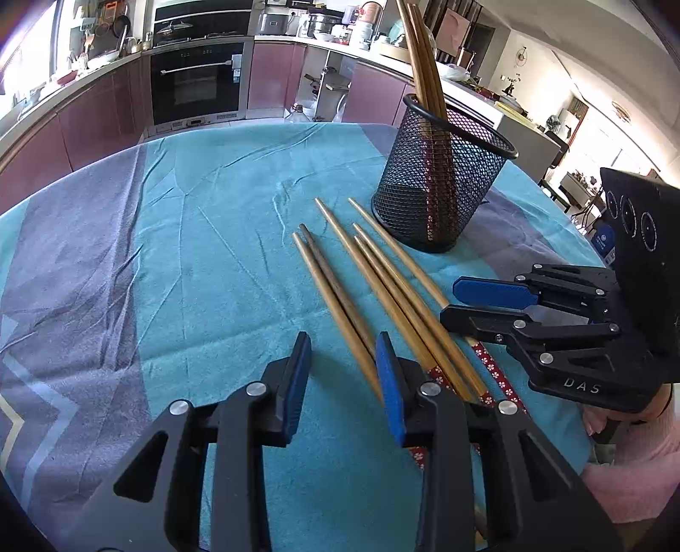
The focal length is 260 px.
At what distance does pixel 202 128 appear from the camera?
66.47 inches

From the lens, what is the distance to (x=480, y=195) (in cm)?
15.7

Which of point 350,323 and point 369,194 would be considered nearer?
point 350,323

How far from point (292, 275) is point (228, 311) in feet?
0.139

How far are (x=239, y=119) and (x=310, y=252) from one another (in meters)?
2.324

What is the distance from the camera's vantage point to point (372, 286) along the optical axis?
6.12 inches

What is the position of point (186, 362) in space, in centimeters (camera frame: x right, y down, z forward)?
(-7.4, 4.2, 10.3)

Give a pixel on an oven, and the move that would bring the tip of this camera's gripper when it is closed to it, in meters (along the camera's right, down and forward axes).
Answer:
[196,80], offset (-1.144, -1.550, 1.244)

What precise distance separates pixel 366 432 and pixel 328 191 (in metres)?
0.176

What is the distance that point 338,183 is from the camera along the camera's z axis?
217 millimetres

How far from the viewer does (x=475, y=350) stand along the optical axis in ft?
0.462

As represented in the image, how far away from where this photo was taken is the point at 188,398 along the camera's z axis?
9.3cm

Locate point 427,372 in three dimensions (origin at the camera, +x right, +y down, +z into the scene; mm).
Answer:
(45, 51, 125)

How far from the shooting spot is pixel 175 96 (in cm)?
138.7

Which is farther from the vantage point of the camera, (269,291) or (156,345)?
(269,291)

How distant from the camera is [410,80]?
28.96 inches

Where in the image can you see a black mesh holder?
(437, 187)

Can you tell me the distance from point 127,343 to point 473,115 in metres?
0.843

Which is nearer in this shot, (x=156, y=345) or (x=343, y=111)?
(x=156, y=345)
